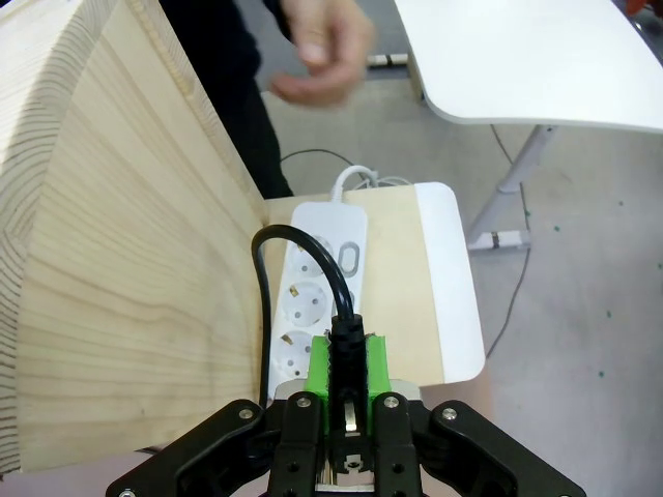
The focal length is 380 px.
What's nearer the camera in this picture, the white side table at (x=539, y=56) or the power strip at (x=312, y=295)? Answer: the power strip
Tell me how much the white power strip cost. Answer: I can't tell the power strip's price from the photo.
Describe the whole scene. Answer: A black gripper with green pads holds a black cable in front of a white power strip resting on a wood and white surface. A large pale wooden panel stands on the left, and a white table is at the upper right. A person's hand and dark-clothed leg are visible near the top, above a grey floor.
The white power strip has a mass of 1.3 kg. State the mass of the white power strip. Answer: 1.3 kg
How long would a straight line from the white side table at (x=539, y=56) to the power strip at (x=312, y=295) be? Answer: 58.0 centimetres
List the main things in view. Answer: Power strip, black cable, gripper, wooden panel, white tables, a person's hand
